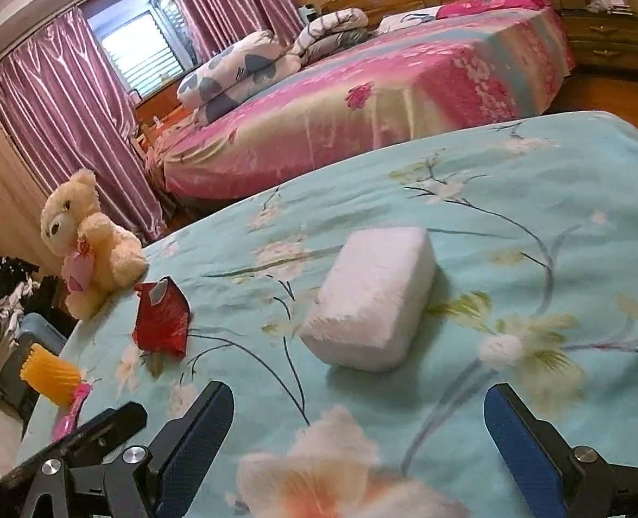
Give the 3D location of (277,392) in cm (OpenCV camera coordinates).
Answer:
(-2.2, 6.8, 16.2)

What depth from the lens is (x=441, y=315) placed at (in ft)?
0.487

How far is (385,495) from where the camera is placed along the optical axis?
10.1cm

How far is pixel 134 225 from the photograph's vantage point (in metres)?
2.014

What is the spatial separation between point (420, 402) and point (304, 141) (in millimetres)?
693

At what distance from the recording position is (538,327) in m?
0.118

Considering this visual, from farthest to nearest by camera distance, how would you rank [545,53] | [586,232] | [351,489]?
[545,53]
[586,232]
[351,489]

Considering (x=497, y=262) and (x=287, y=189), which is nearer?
(x=497, y=262)

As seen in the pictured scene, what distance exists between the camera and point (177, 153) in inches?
53.18

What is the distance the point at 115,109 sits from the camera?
1.768m

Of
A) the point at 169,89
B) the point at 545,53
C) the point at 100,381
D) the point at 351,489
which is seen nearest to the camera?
the point at 351,489

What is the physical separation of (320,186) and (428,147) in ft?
0.344

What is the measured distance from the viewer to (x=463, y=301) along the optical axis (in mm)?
148

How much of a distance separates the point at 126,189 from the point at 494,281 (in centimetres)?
225.2

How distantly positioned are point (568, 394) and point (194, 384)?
207mm

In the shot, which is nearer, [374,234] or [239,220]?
[374,234]

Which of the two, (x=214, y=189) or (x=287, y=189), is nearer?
(x=287, y=189)

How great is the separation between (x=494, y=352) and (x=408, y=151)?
215 millimetres

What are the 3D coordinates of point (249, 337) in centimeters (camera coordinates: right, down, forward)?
(-4.4, 4.8, 20.5)

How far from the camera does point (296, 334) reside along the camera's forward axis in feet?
0.613

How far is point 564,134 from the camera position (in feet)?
0.660

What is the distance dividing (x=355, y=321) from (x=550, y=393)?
0.085 metres

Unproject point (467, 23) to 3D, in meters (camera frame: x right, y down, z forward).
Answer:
(0.480, -0.858, 0.894)
